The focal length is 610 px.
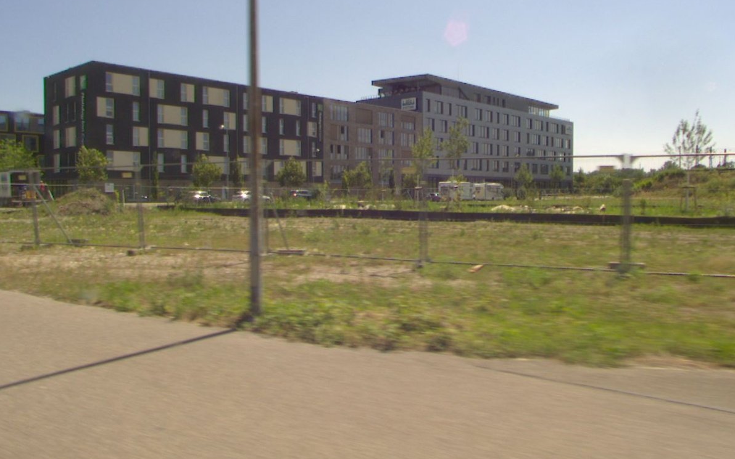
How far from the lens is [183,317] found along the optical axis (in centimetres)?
699

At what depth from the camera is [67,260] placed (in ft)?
43.3

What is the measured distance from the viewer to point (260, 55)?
6.41 meters

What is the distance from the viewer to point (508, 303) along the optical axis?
24.0 ft

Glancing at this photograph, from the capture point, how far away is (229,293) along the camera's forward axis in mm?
8269

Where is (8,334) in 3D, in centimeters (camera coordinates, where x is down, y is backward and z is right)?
(104, -650, -370)

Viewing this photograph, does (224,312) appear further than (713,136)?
No

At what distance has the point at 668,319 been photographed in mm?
6342

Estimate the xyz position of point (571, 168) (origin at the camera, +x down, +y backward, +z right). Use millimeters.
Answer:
(-976, -9815, 3364)

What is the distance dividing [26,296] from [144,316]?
8.98 ft

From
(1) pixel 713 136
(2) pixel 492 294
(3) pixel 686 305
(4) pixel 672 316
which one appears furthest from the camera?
(1) pixel 713 136

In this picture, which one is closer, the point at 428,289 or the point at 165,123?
the point at 428,289

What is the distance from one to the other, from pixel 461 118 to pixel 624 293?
1197 inches

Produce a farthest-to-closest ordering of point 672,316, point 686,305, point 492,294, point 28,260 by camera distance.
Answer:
point 28,260
point 492,294
point 686,305
point 672,316

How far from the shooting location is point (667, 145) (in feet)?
109

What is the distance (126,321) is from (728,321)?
21.6ft

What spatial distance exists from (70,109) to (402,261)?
3075 inches

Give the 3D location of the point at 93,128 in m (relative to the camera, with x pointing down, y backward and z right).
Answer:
(-11.57, -72.67, -32.19)

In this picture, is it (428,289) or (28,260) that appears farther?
(28,260)

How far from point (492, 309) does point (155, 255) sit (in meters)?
9.51

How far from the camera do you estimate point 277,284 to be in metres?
9.14

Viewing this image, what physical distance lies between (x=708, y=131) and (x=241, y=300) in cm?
3295

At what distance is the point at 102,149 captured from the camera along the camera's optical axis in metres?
73.2
